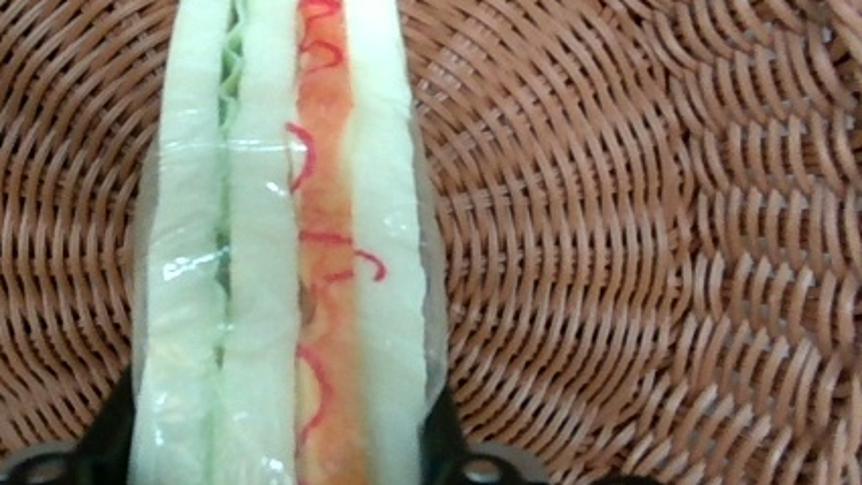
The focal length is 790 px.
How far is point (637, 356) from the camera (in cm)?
22.5
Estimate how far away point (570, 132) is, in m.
0.21
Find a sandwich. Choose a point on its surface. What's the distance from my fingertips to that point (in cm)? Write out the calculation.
Where the fingertips would meet: at (289, 402), depth ~ 16.3 cm
Sandwich: at (286, 303), depth ~ 13.7 cm
Ahead = object depth - fingertip depth = 13.7 - 16.3 = -2.6 cm
Right of the fingertips ~ 0.1 cm
Down from the fingertips ~ -2.6 cm
Straight-line distance = sqrt(ahead**2 + right**2 + down**2) = sqrt((-2.6)**2 + 0.1**2 + (-2.6)**2) = 3.7 cm
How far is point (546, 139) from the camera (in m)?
0.21
